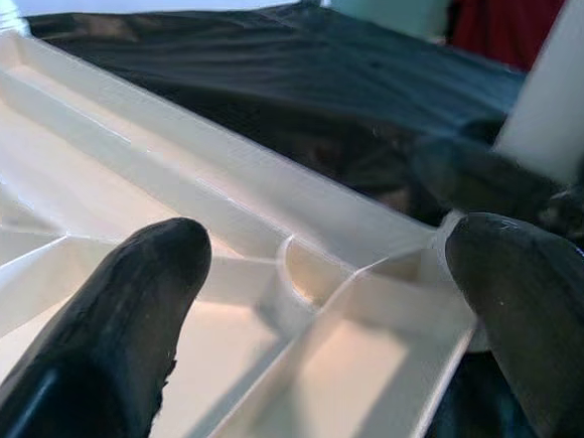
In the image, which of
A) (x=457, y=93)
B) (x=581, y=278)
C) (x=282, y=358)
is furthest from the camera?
(x=457, y=93)

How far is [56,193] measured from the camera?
20.6 cm

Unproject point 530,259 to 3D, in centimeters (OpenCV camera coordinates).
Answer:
(4.2, 0.7, 7.1)

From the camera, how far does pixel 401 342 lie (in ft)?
0.505

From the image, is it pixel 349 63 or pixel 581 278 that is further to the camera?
pixel 349 63

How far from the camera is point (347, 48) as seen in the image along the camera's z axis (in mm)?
492

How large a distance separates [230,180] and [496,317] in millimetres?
164

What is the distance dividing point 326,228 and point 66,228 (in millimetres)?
118

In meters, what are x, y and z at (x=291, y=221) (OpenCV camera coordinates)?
(0.000, 0.001, 0.203)

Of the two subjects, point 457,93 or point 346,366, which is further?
point 457,93

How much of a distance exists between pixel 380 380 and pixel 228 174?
0.427 ft

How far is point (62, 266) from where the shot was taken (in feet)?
0.534

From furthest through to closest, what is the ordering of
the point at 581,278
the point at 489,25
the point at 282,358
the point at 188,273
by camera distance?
1. the point at 489,25
2. the point at 282,358
3. the point at 188,273
4. the point at 581,278

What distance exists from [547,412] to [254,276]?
4.51 inches

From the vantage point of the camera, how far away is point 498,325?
0.262 ft

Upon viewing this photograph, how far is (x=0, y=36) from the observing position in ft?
0.963

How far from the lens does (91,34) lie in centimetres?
40.8

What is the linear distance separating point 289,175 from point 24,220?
0.122m

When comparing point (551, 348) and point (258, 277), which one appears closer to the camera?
point (551, 348)

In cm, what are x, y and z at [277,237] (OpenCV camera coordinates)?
(-0.6, 0.8, 17.8)

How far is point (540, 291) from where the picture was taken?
6.8 cm

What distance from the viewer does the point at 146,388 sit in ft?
0.221

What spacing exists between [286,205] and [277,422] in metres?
0.103
